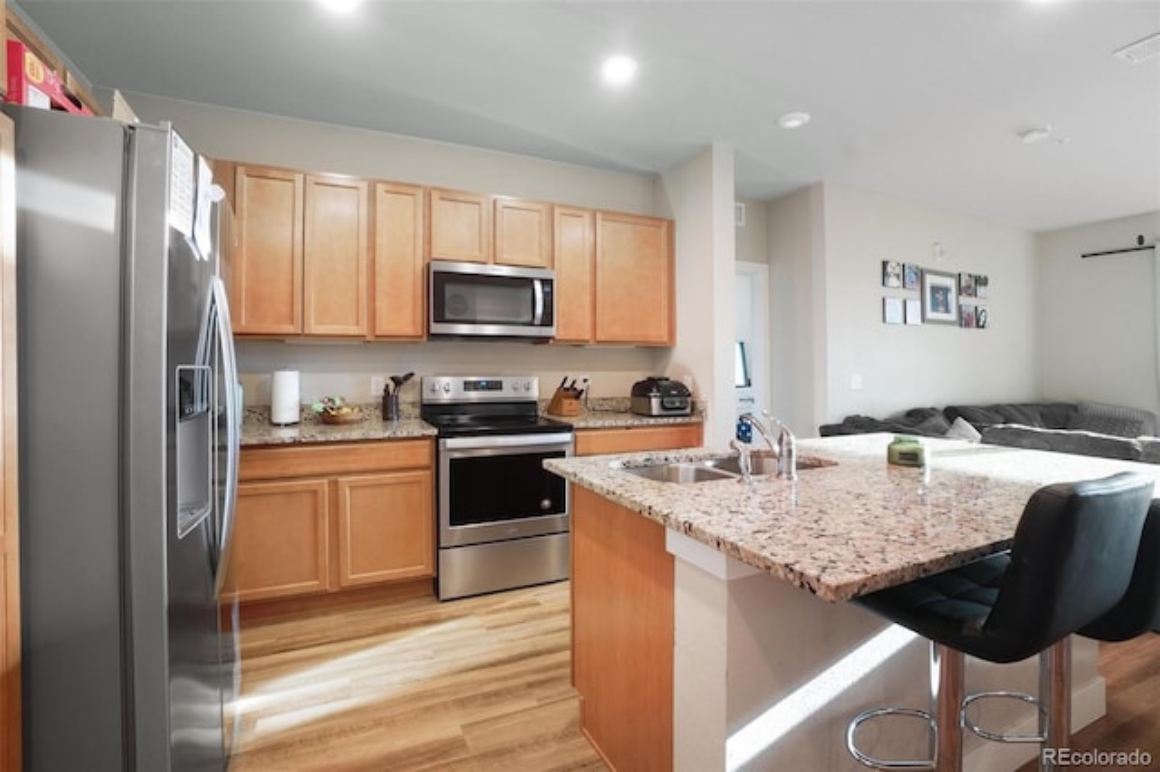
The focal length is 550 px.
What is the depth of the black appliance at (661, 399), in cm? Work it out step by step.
Opposite edges: (629, 396), (692, 396)
Physical span ~ 40.1 cm
Span in pixels = 692 - 629 = 63 px
Depth = focal length * physical span / span in pixels = 550 * 40.1 / 63 = 350.1 cm
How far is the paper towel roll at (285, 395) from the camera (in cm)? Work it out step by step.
Opposite edges: (285, 370), (285, 426)
Physical span ~ 29.1 cm
Span in pixels = 426 - 370 = 56 px
Depth = focal length * physical span / span in pixels = 550 * 29.1 / 56 = 285.8 cm
